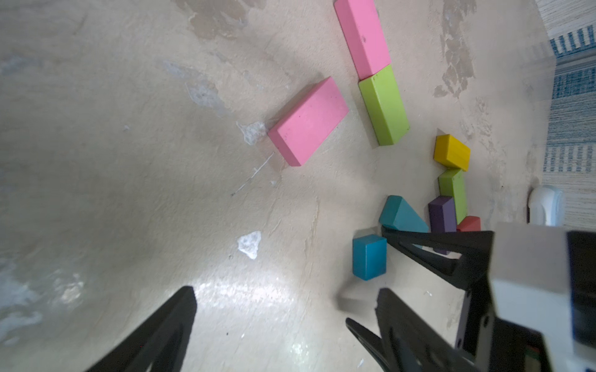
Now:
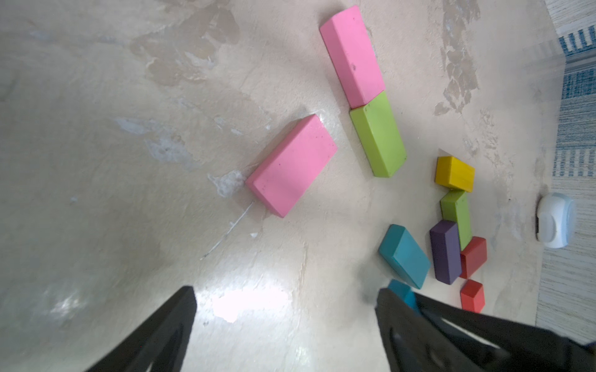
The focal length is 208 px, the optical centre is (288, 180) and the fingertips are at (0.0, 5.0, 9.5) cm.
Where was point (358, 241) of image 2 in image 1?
[364, 204]
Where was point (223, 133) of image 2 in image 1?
[249, 87]
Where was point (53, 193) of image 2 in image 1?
[111, 119]
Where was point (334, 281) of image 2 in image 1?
[342, 237]
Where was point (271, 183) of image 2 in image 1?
[292, 133]
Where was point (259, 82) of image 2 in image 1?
[282, 46]
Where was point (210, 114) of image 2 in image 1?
[240, 68]
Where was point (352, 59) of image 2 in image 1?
[363, 31]
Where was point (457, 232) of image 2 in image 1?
[454, 206]
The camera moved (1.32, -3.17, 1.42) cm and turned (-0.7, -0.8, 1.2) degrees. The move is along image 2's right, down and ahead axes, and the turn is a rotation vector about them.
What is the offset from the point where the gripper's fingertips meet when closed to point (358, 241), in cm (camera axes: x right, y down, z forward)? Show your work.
Same point in image 1: (364, 204)
Lens distortion: small
Corrected for the turn = (364, 204) rotated by (0.7, 0.8, -1.2) degrees = (368, 200)
Shift in y = 200 - 241 = -41 px
Pixels from centre = 200 - 180 = 20 px
Depth = (focal length * move down - pixels from centre * move ahead) / shift = (208 * (-3.17) - 20 * 1.42) / (-41) = (-659.36 - 28.4) / (-41) = -687.76 / (-41) = 16.8 cm
Right of the camera: about 5.7 cm
Down from the camera: about 4.6 cm
Offset = (right, down, depth) - fingertips = (5.7, 4.6, 16.8) - (0.0, 5.0, 9.5) = (5.7, -0.4, 7.3) cm
Between the fingers? no
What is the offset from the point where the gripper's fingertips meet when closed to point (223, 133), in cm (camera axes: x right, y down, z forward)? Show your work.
Same point in image 1: (249, 87)
Lens distortion: small
Corrected for the turn = (249, 87) rotated by (0.7, 0.8, -1.2) degrees = (250, 85)
Shift in y = 85 - 133 = -48 px
Pixels from centre = 85 - 180 = -95 px
Depth = (focal length * move down - pixels from centre * move ahead) / shift = (208 * (-3.17) - (-95) * 1.42) / (-48) = (-659.36 - (-134.9)) / (-48) = -524.46 / (-48) = 10.9 cm
Right of the camera: about -3.4 cm
Down from the camera: about -2.3 cm
Offset = (right, down, depth) - fingertips = (-3.4, -2.3, 10.9) - (0.0, 5.0, 9.5) = (-3.4, -7.3, 1.4) cm
Between the fingers? no
